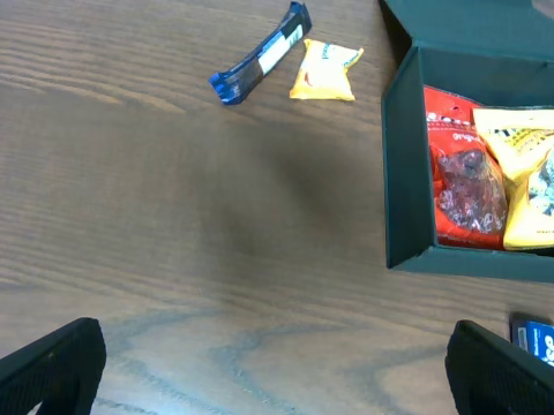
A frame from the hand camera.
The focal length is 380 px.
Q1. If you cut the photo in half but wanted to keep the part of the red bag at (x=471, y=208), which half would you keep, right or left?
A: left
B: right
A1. B

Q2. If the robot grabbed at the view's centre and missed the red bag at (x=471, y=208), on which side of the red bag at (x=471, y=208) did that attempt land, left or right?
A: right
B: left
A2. B

